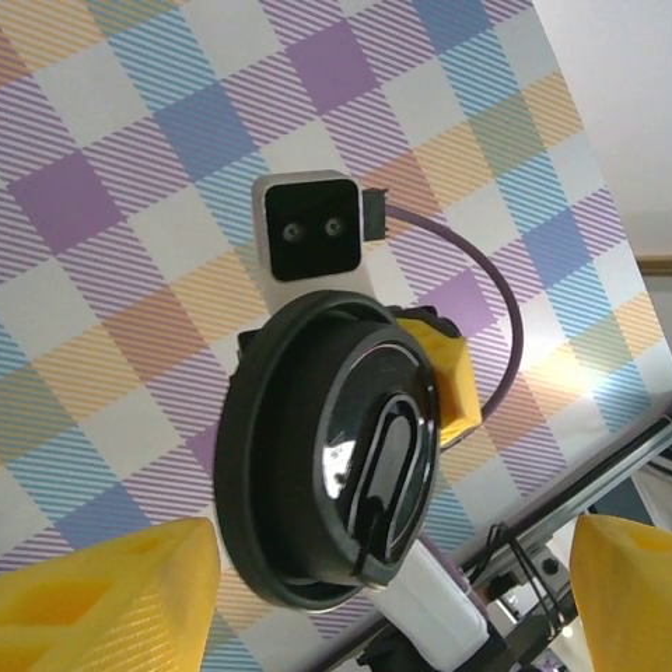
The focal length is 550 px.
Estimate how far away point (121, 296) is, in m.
0.65
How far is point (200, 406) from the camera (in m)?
0.69
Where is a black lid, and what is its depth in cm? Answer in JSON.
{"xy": [329, 437], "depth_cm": 12.5}
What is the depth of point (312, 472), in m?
0.12
